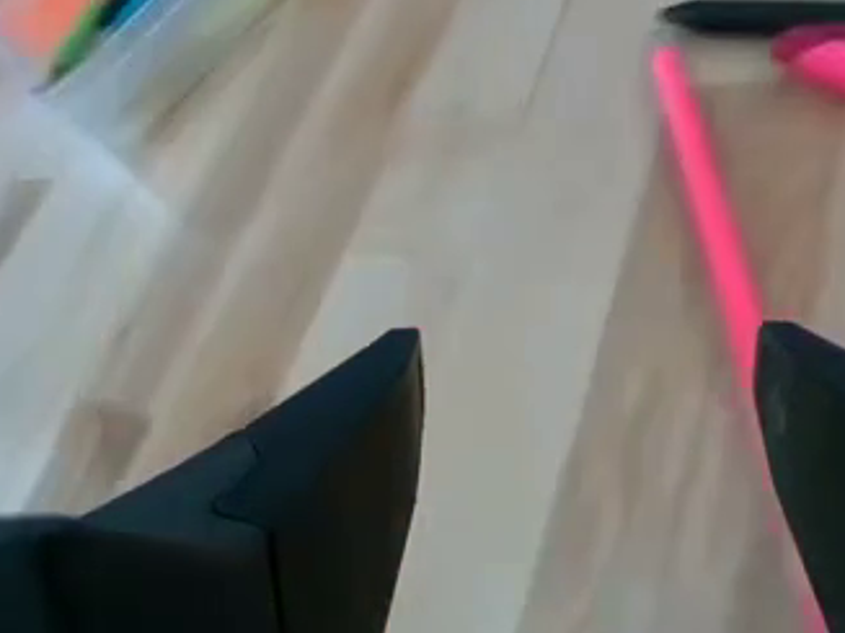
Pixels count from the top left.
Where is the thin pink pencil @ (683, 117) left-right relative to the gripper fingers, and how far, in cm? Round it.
right 3 centimetres

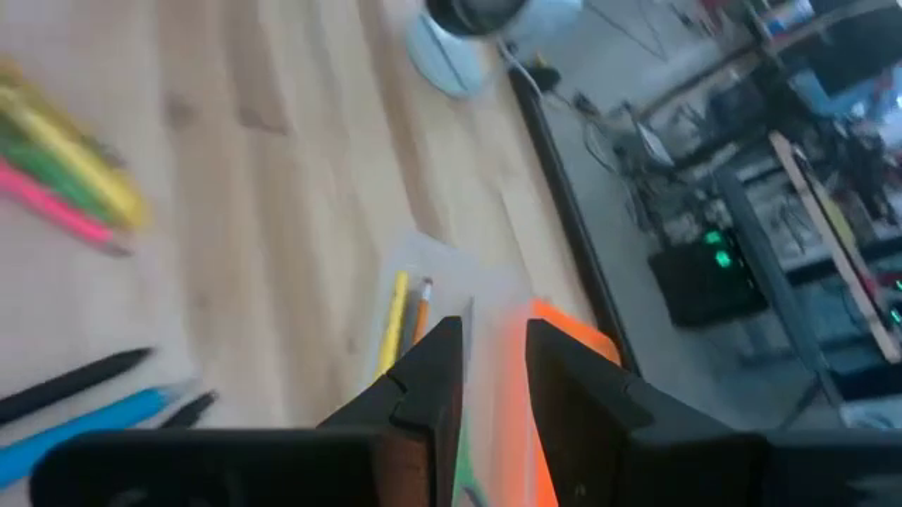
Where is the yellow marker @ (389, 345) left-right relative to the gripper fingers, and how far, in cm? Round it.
left 5 centimetres

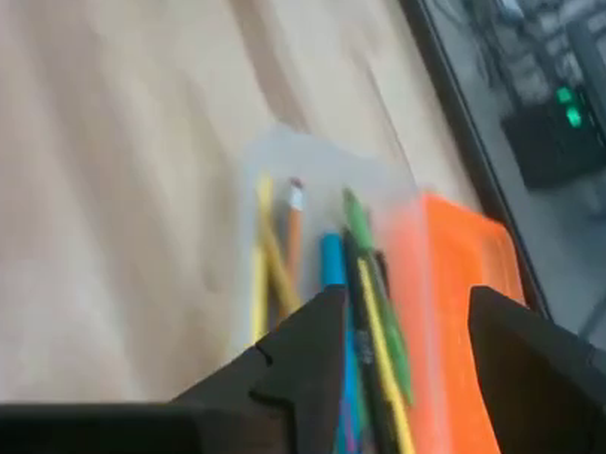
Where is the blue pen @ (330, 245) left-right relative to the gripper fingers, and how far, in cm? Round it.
left 3 centimetres

